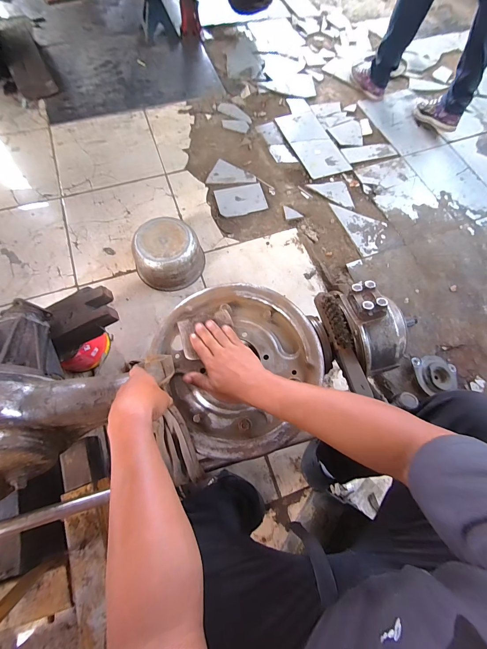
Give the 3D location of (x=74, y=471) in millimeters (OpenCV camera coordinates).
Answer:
(-364, 316, 584)

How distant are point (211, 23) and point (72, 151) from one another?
3.538ft

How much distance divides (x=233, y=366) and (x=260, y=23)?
6.586 feet

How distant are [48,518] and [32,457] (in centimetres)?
9.5

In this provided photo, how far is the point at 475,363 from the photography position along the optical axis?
0.853 m

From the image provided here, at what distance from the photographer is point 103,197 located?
3.364 feet

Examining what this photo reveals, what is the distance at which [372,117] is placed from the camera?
1245 mm

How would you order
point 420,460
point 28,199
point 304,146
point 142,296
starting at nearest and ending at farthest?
point 420,460, point 142,296, point 28,199, point 304,146

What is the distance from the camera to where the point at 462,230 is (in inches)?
40.57

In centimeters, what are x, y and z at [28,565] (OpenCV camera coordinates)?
(-43.7, 49.1, 55.4)

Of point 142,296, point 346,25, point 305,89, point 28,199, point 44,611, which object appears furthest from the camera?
point 346,25

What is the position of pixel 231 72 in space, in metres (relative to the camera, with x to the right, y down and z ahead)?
(-0.056, -1.210, 1.304)

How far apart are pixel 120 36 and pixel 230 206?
46.37 inches

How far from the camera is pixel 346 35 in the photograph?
1.484 meters

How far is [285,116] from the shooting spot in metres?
1.232

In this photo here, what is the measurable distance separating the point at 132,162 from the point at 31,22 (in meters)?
1.089

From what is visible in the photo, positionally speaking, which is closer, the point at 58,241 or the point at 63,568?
the point at 63,568

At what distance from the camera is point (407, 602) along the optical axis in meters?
0.240

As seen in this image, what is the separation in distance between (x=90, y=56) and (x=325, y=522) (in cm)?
203.8

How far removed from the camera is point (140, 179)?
1068mm

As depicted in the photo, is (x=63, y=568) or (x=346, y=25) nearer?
(x=63, y=568)

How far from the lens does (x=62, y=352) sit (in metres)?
0.660
